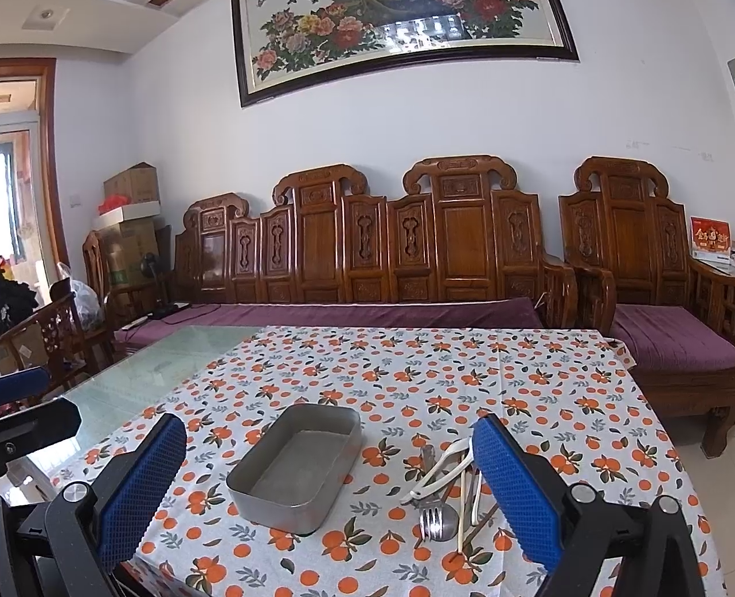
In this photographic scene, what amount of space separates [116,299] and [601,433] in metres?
2.249

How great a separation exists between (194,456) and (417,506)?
36.2 centimetres

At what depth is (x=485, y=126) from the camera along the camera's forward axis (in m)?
1.439

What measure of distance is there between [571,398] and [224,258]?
1898mm

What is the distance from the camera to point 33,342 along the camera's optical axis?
3.507 ft

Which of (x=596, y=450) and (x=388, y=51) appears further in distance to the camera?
(x=388, y=51)

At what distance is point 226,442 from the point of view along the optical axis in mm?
523

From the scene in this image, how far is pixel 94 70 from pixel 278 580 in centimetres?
320.4

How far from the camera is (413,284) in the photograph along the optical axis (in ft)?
5.240

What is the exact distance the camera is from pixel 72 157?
1673mm

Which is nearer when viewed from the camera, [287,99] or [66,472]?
[66,472]

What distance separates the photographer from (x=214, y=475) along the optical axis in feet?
1.446

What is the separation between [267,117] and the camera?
1.741 meters

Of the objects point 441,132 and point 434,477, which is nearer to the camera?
point 434,477

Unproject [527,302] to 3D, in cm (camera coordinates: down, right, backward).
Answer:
(1.0, 66.6, -136.5)

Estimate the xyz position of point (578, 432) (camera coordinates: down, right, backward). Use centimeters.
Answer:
(20.1, 34.0, -45.7)

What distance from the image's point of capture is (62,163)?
1607 mm

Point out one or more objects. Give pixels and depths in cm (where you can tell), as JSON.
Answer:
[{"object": "armchair", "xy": [647, 290]}, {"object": "empty grey metal tin", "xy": [294, 470], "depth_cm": 45.1}]
